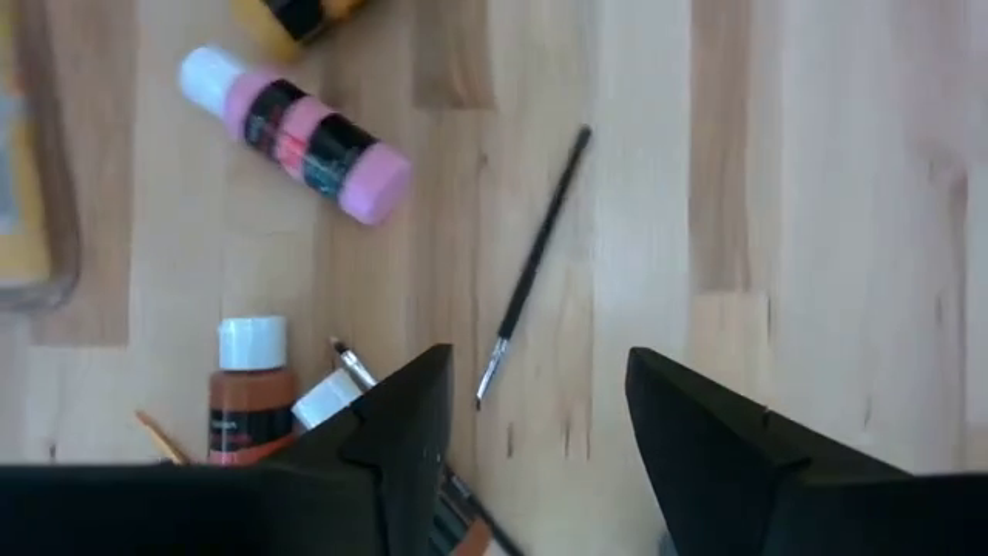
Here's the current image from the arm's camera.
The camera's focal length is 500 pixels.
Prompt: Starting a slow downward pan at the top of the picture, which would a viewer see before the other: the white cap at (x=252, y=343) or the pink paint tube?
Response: The pink paint tube.

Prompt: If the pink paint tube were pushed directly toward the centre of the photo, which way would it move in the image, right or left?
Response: Right.

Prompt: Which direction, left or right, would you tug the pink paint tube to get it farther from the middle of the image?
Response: Left.

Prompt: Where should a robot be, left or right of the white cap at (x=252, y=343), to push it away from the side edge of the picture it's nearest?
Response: Left.

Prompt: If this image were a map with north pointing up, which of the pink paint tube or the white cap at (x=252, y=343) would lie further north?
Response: The pink paint tube.

